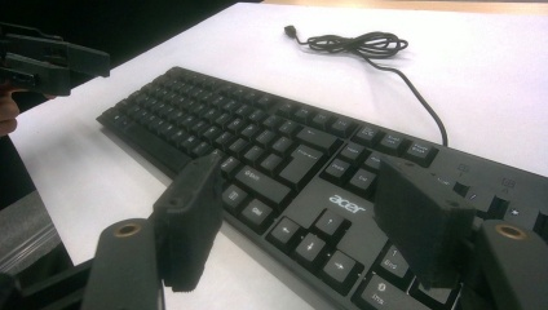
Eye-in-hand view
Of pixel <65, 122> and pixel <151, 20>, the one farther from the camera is pixel <151, 20>.
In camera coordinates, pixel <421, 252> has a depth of 74 millimetres.
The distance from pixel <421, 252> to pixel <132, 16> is 647 millimetres.
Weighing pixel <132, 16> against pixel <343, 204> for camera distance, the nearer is pixel <343, 204>.
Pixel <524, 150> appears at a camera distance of 196 millimetres.
